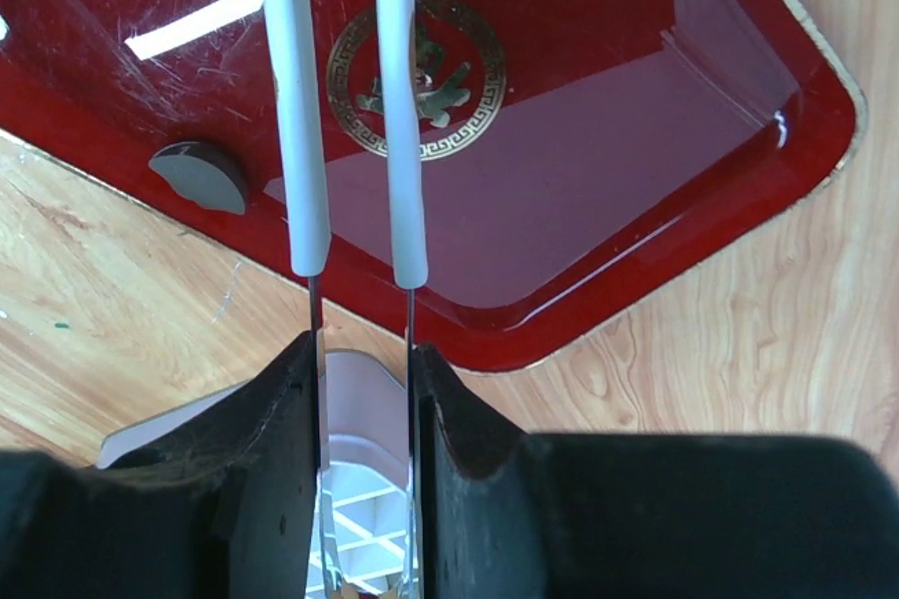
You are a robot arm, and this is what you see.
How far forward along the gripper's axis does the glossy red tray at column 646, row 106 sit relative to the gripper's fingertips? [centimeters] Roughly is fine. Tell me briefly.
8 centimeters from the fingertips.
How much do the fingers need to go left or right to get in line with the glossy red tray at column 646, row 106? [centimeters] Roughly is fine. Tell me briefly.
9 centimeters right, roughly.
